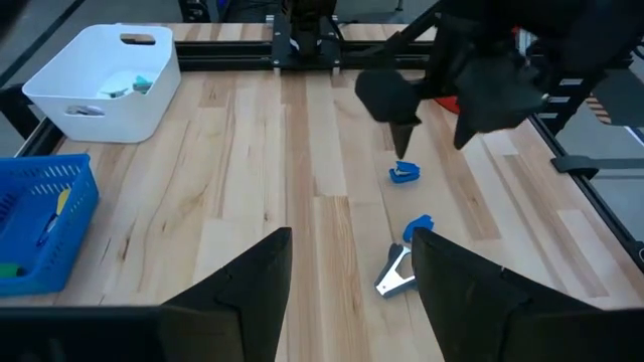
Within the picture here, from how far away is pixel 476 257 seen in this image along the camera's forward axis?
0.081m

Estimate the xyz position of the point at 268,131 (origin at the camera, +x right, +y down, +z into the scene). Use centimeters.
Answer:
(-8.4, -7.9, 49.0)

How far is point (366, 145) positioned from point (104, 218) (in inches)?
13.79

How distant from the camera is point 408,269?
354 millimetres

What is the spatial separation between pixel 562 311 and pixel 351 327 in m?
0.284

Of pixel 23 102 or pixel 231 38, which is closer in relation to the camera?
pixel 23 102

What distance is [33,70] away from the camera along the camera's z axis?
197.5 centimetres

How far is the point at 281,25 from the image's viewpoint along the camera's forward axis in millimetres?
652

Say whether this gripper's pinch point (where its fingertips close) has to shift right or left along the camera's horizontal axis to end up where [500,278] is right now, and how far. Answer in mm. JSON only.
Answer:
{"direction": "right", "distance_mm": 28}

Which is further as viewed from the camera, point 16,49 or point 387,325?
point 16,49

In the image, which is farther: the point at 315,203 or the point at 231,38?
the point at 231,38

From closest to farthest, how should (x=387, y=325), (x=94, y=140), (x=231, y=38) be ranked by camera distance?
(x=387, y=325)
(x=94, y=140)
(x=231, y=38)

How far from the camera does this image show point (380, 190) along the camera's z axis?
425 mm

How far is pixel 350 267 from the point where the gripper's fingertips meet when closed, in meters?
0.256

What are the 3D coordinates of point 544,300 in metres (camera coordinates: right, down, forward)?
(0.041, 0.022, 0.060)

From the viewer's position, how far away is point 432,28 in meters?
0.710

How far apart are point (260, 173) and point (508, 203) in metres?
0.327

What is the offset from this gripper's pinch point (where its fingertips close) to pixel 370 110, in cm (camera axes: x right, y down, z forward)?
(3.3, -8.7, 18.9)

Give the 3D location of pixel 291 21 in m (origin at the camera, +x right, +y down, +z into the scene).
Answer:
(-0.055, -0.273, 0.545)

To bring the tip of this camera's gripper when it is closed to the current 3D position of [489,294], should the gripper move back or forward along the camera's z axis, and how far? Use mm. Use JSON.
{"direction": "back", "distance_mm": 45}

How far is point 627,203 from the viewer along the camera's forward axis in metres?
1.505

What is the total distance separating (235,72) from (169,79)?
4.62 inches

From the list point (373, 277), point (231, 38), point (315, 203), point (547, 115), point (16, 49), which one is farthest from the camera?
point (16, 49)

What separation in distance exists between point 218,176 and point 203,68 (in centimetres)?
26.1

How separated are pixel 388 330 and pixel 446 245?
25.8cm

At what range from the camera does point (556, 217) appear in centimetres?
40.8

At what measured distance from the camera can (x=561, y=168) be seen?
0.456m
